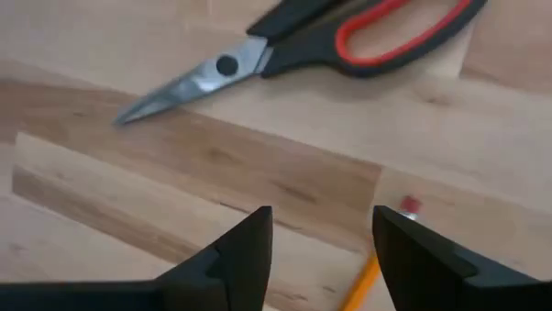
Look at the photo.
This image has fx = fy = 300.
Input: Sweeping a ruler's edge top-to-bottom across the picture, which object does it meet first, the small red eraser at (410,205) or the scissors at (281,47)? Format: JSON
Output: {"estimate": "the scissors"}
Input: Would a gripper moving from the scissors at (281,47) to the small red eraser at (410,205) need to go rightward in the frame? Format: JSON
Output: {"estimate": "yes"}
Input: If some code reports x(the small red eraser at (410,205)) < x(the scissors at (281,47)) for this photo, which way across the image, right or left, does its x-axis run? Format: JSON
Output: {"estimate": "left"}
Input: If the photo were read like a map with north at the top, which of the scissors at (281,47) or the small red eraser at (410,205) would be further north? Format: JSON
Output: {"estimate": "the scissors"}
